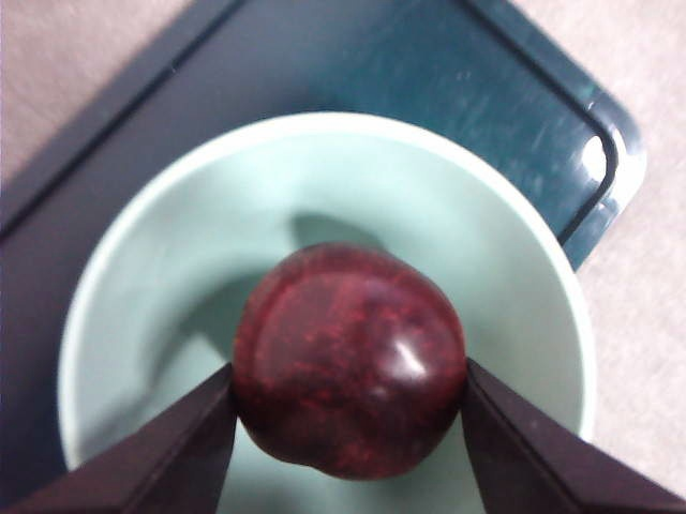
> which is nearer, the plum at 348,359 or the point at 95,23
The plum at 348,359.
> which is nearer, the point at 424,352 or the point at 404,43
The point at 424,352.
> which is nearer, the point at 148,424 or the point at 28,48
The point at 148,424.
